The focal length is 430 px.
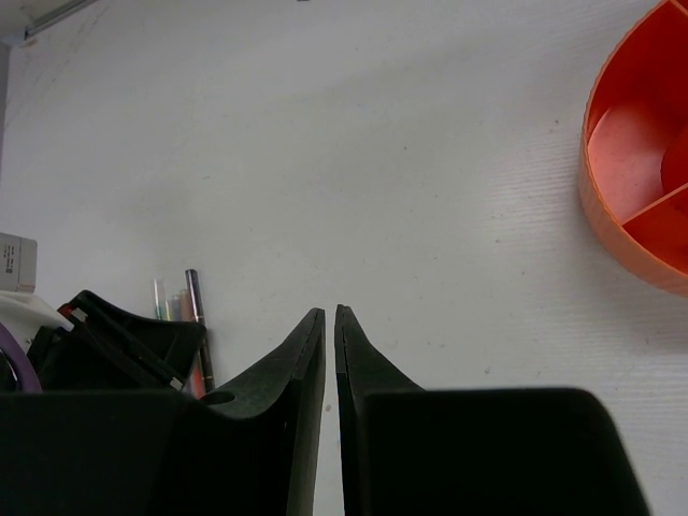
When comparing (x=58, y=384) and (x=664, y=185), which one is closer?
(x=664, y=185)

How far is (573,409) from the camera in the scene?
0.110 ft

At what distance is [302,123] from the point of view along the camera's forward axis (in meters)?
0.381

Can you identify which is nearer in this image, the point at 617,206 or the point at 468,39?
the point at 617,206

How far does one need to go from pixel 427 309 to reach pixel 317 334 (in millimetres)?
210

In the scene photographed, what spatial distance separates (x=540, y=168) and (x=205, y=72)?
0.347 metres

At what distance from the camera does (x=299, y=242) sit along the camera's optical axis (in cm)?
36.9

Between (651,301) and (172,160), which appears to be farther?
(172,160)

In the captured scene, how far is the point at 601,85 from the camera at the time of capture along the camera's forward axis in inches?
7.95

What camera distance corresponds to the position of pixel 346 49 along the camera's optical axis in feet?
1.210

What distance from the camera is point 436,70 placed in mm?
330

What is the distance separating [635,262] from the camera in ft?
0.676

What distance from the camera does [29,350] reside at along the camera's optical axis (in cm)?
27.4

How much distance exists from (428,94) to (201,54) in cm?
26.4

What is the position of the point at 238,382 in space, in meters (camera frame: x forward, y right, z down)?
(0.083, -0.021, 0.024)

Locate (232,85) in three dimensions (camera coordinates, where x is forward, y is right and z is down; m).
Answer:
(0.424, -0.114, -0.176)

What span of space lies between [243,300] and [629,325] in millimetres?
298
